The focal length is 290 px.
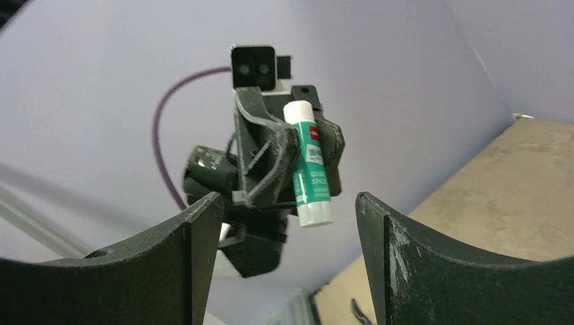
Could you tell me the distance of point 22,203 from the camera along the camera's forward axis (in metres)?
0.682

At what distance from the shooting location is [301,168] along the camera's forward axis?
0.519 feet

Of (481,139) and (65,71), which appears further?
(481,139)

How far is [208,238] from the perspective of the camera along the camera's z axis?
0.121m

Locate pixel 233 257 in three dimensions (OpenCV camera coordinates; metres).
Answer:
(-0.066, 0.103, 0.332)

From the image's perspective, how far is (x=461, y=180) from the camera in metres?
0.715

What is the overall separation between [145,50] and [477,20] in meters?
0.719

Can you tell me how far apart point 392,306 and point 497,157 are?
746mm

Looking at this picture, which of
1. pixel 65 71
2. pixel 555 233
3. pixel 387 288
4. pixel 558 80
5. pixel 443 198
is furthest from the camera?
pixel 443 198

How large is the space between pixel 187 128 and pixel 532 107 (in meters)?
0.811

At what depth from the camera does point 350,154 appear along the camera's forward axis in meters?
0.744

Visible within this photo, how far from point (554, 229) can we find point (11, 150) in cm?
108.6

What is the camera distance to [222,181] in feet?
0.991

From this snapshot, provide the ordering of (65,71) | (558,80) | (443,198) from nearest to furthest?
(558,80) → (65,71) → (443,198)

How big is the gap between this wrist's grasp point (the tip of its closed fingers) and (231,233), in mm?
206

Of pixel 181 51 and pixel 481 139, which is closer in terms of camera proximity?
pixel 181 51

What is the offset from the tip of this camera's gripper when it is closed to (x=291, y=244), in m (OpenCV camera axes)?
(-0.001, 0.188, 0.657)

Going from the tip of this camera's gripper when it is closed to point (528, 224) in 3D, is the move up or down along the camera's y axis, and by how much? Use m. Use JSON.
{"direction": "down", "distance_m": 0.078}

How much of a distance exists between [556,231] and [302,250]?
1.775 ft

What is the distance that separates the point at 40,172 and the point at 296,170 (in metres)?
0.770

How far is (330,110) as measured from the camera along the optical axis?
705mm

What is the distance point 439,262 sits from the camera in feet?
0.214

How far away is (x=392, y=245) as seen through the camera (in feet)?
0.311

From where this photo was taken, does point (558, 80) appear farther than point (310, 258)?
No

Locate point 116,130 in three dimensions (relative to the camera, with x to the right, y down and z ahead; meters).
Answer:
(-0.399, -0.082, 0.660)

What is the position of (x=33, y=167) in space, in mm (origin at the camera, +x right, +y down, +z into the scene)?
(-591, 2, 662)

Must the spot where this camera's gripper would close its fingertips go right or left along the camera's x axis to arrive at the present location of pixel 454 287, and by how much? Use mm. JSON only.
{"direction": "right", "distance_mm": 34}
